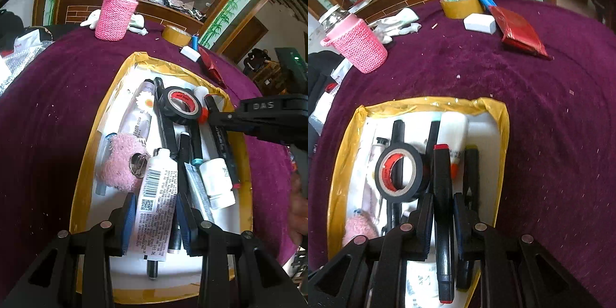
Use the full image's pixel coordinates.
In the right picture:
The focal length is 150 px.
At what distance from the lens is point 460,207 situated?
9.9 centimetres

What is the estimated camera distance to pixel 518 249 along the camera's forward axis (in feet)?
0.214

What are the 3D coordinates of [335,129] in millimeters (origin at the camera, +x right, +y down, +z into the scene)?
(-253, -53, 231)

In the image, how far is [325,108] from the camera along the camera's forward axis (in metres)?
0.624

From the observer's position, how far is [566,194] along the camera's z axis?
13.4cm

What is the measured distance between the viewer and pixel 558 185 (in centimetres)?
13.8

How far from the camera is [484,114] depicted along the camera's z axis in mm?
145

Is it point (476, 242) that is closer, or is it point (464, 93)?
point (476, 242)

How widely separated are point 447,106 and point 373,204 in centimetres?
14.7

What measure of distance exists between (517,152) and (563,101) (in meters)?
0.101

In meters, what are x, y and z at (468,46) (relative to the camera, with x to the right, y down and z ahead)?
(0.017, -0.185, 0.219)

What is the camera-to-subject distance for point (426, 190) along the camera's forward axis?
0.141 meters

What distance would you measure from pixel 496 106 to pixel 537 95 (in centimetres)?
9.3

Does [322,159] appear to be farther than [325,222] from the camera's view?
Yes

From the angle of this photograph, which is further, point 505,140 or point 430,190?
point 430,190

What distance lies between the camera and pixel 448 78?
20.3 cm

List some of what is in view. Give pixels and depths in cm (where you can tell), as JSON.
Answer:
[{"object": "white bottle", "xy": [452, 133], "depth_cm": 14.3}, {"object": "pink knitted cup", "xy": [359, 49], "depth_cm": 19.3}, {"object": "white eraser", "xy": [480, 23]}, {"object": "black marker", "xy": [442, 194], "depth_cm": 11.3}, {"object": "red packet", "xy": [522, 34]}]

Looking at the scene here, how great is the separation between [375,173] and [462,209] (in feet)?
0.340
